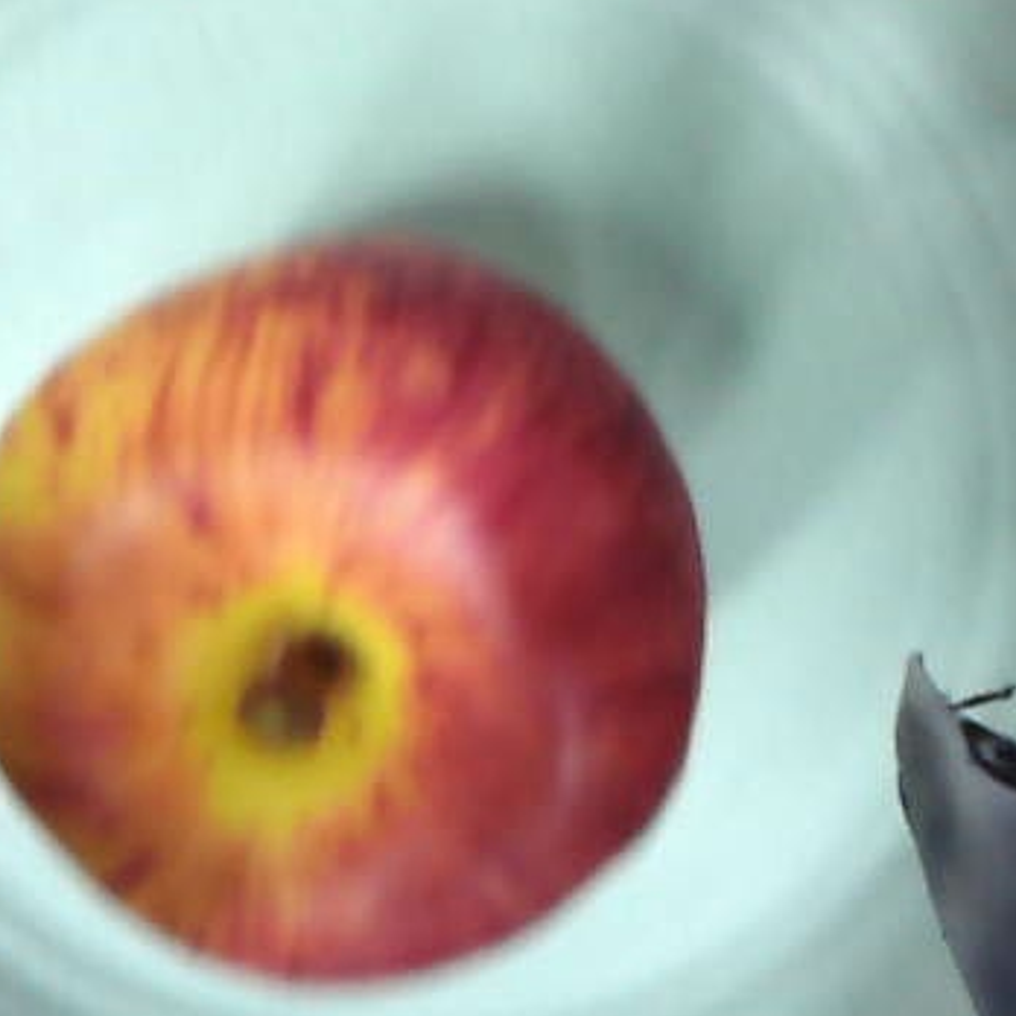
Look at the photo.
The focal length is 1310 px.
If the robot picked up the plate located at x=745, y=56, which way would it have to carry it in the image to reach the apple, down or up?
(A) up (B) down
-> B
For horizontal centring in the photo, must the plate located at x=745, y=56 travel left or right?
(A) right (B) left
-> B
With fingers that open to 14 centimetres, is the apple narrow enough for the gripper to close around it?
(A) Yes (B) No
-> A
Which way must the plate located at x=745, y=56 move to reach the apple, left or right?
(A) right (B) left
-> B
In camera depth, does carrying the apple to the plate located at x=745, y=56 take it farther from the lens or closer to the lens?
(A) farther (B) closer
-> A
